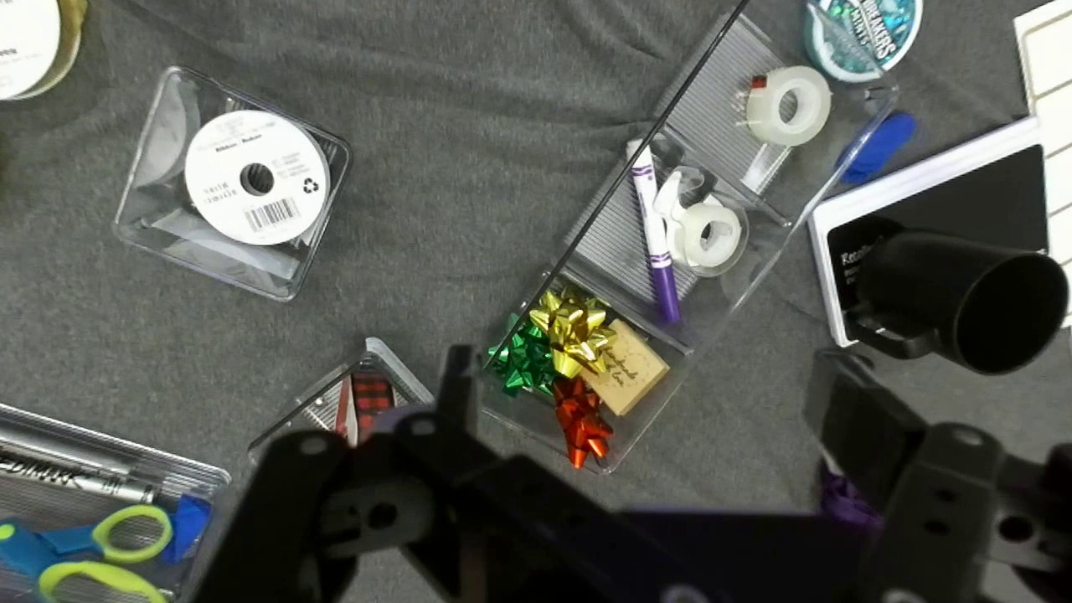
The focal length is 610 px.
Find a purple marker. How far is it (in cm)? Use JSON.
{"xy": [641, 170], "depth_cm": 42.3}
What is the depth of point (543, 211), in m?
0.44
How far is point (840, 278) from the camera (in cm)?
47.1
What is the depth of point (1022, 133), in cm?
46.9
